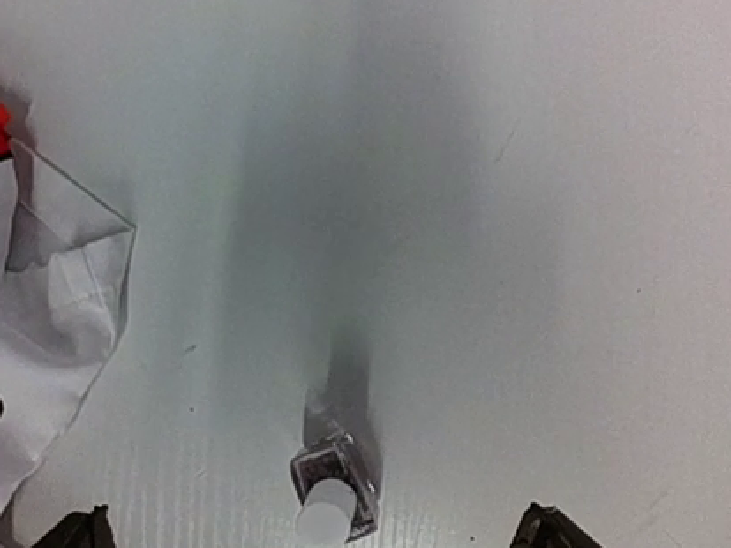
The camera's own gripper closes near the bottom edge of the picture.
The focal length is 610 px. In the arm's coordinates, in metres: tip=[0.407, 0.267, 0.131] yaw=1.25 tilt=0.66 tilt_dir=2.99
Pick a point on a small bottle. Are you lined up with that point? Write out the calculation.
Small bottle: pixel (334, 483)
Where the gripper would land if it went straight down: (367, 431)
Offset right in the image ≈ -0.009 m
Offset up in the image ≈ -0.012 m
Image right, in the arm's axes = (cos(yaw), sin(yaw)) = (cos(1.25), sin(1.25)) = (0.315, 0.949)
Image up, in the arm's axes = (-sin(yaw), cos(yaw)) = (-0.949, 0.315)
Move = offset right × image right + offset up × image up = -0.009 × (0.315, 0.949) + (-0.012) × (-0.949, 0.315) = (0.009, -0.012) m
Goal = tip + move = (0.407, 0.267) + (0.009, -0.012) = (0.416, 0.255) m
Distance to move = √(0.009² + (-0.012)²) = 0.015 m
Lined up (within 0.02 m)? 0.015 < 0.02, so yes
